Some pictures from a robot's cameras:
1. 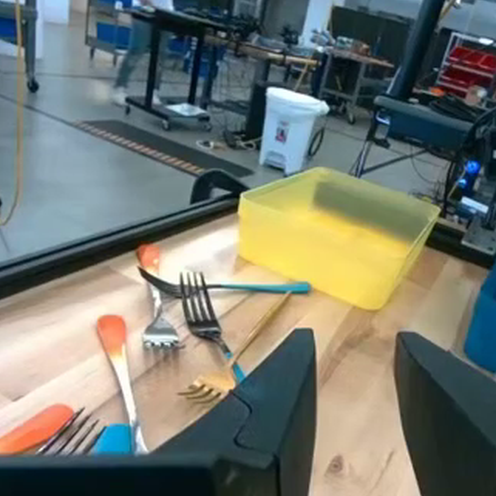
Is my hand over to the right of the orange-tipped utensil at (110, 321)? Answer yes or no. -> Yes
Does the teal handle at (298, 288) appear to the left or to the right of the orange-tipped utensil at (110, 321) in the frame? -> Right
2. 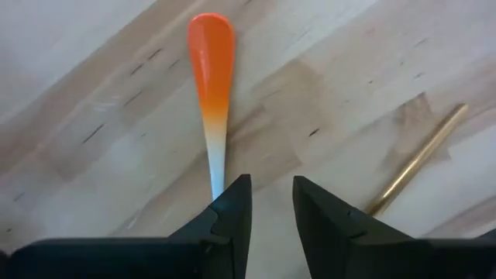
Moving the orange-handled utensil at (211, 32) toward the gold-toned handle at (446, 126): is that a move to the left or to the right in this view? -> Right
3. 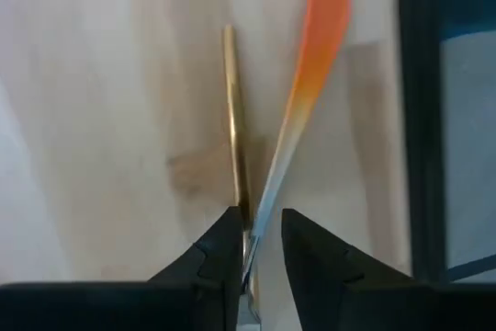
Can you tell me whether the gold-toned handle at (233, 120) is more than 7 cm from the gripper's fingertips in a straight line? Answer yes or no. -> No
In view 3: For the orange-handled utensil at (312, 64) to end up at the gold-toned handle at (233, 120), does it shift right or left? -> Left
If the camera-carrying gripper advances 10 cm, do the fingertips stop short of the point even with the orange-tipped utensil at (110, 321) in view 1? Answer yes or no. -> Yes
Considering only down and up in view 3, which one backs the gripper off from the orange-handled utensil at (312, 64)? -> Down
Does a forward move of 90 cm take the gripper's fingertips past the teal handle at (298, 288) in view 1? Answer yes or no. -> Yes
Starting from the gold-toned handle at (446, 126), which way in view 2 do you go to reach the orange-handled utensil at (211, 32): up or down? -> Up
